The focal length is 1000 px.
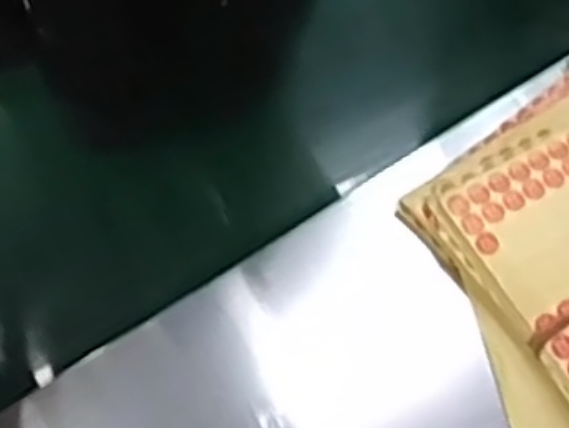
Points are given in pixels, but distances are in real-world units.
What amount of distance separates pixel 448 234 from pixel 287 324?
0.392 metres

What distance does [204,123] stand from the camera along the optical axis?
65.1 cm

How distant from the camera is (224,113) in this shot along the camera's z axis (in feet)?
2.140

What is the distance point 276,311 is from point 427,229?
378 mm

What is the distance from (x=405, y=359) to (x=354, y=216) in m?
0.144

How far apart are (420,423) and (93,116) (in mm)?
464

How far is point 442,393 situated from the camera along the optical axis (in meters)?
0.933

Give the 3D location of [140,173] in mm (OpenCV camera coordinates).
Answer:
(-97, -28, 689)

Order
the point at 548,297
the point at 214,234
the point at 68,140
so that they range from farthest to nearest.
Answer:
the point at 214,234
the point at 68,140
the point at 548,297

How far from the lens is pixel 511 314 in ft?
1.763

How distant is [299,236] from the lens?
92.8 centimetres

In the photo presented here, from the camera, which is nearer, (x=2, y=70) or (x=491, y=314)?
(x=491, y=314)

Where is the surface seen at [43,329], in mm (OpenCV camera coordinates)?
(-193, 93, 829)

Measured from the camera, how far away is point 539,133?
1.949ft

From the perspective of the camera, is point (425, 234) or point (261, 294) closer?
point (425, 234)

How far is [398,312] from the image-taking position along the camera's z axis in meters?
0.932

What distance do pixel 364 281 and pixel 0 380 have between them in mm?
327

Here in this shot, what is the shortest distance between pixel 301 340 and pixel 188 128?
0.340 meters

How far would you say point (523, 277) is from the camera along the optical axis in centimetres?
53.7

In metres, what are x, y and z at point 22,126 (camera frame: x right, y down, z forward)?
(-0.166, -0.056, 0.656)

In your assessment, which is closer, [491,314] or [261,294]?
[491,314]

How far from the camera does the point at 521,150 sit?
1.899ft

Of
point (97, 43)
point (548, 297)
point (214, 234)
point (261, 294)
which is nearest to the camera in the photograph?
point (548, 297)
